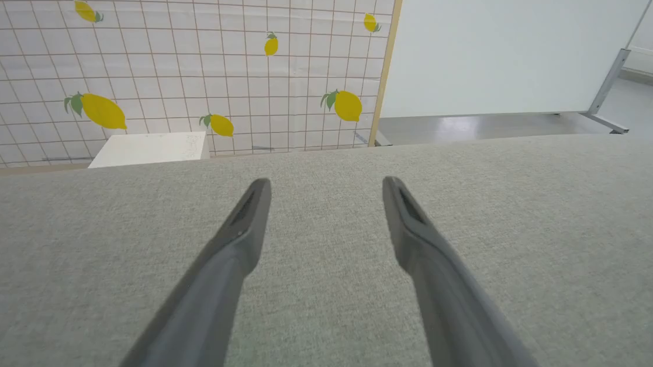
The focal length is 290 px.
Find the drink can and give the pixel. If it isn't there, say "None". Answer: None
